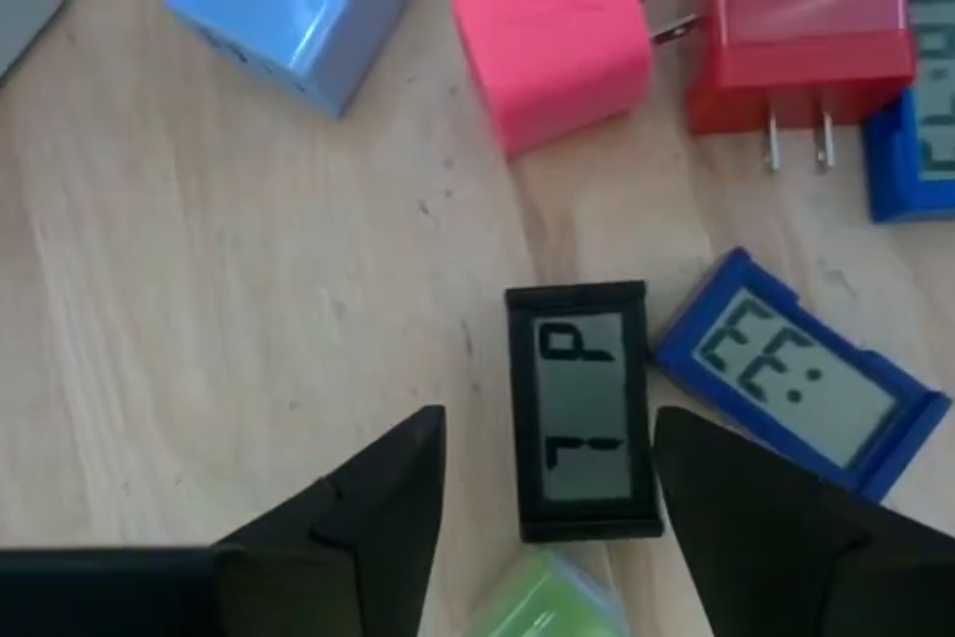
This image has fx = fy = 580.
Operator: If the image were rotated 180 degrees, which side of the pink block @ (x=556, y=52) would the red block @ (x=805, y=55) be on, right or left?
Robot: Left.
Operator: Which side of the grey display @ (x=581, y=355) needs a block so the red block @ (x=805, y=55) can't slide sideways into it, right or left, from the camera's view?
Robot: Right.
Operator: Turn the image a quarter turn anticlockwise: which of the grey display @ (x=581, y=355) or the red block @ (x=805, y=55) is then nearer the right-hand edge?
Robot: The grey display.
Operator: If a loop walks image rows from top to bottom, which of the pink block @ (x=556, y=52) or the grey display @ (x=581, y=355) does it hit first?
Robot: The pink block.
